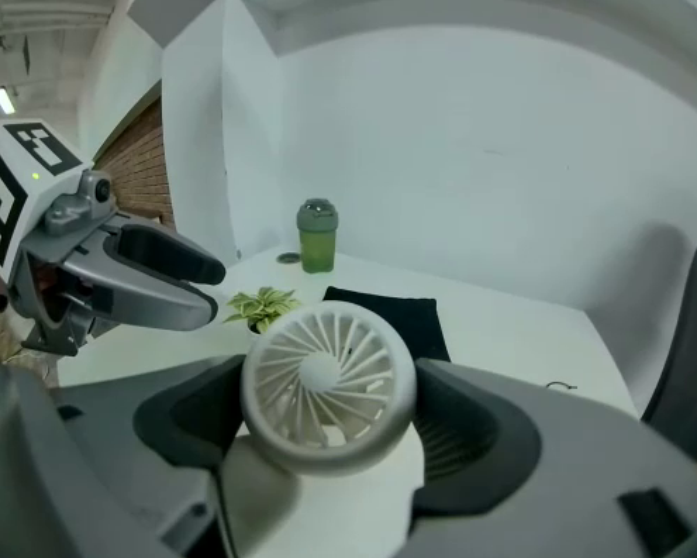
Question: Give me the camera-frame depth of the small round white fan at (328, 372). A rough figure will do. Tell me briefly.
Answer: 0.07 metres, roughly.

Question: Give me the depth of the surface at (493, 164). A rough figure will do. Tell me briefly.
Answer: 0.37 metres, roughly.

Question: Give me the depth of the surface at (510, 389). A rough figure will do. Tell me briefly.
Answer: 0.05 metres, roughly.

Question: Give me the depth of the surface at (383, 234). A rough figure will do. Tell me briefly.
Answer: 0.55 metres, roughly.

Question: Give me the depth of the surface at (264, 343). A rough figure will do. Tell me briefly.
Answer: 0.08 metres, roughly.

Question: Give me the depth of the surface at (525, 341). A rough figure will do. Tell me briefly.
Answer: 0.29 metres, roughly.

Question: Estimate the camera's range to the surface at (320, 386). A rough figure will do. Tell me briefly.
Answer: Estimated at 0.07 metres.

